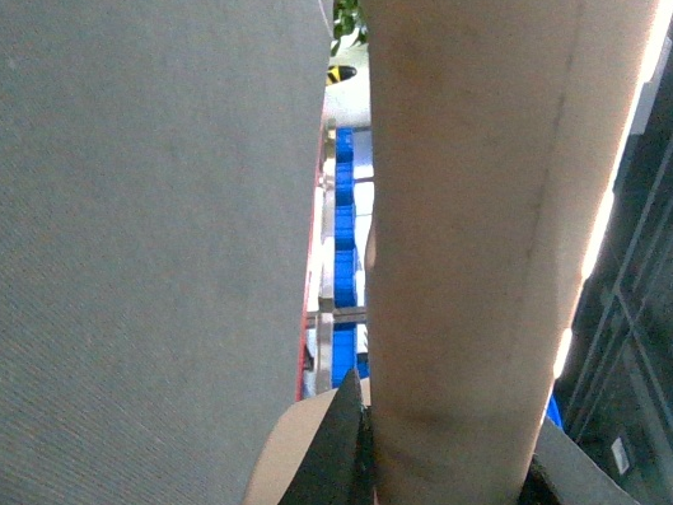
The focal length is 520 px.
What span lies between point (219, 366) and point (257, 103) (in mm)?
315

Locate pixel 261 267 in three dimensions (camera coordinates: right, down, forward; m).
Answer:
(-0.072, 0.015, 0.508)

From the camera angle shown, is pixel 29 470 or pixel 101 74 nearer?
pixel 29 470

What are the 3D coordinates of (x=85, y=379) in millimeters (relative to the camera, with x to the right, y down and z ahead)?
(-112, 57, 235)

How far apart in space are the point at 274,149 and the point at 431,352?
574mm

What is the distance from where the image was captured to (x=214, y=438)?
0.350 metres

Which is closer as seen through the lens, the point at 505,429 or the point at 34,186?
the point at 505,429

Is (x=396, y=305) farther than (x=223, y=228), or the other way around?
(x=223, y=228)

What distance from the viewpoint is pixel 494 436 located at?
6.4 cm

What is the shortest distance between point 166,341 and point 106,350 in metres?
0.054

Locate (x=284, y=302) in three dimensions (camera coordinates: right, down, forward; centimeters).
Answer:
(-5.6, 5.5, 56.9)

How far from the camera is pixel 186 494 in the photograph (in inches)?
11.91

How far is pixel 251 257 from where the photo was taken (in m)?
0.481

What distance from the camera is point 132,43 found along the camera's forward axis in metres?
0.318

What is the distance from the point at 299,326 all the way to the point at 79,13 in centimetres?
41.8

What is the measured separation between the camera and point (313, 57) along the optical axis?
0.958m

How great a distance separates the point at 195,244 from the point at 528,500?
1.057 ft

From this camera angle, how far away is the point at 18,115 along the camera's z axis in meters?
0.222

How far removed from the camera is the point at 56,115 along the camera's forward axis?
244mm

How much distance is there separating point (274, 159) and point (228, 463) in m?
0.354

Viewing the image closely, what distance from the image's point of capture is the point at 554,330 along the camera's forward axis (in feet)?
0.192

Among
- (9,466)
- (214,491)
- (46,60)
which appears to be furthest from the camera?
(214,491)

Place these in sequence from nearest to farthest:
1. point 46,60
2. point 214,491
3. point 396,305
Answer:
point 396,305, point 46,60, point 214,491
